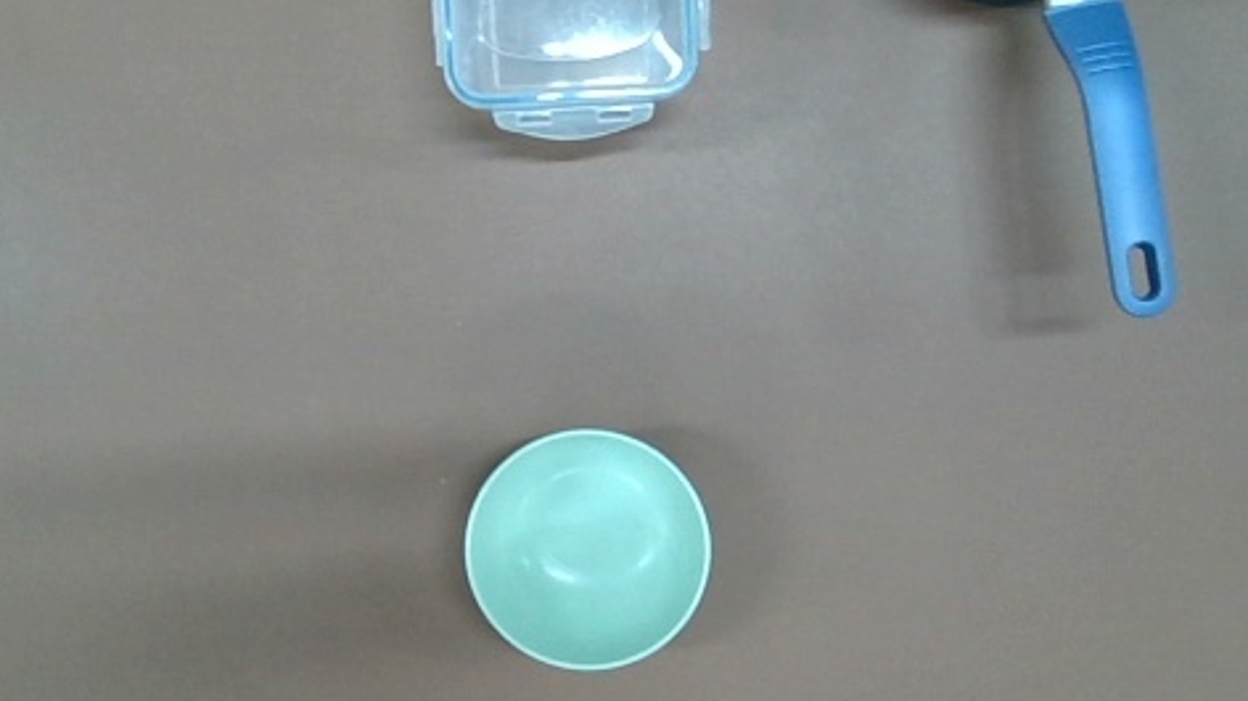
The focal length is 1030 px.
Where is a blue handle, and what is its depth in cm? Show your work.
Pixel: (1090, 33)
Edges: (1084, 1), (1159, 312)
Size in the image = sqrt((1159 - 1084)^2 + (312 - 1)^2) = 320 px
True size: about 16.0 cm
Depth = focal length * true size / size in the image = 1030 * 16.0 / 320 = 51.5 cm
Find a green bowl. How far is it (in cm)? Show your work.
Pixel: (585, 530)
Edges: (466, 551), (709, 551)
Size in the image = 709 - 466 = 243 px
True size: about 13.7 cm
Depth = focal length * true size / size in the image = 1030 * 13.7 / 243 = 58.1 cm
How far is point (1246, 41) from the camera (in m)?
0.582
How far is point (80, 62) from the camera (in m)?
0.593
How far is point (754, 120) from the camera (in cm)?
59.2
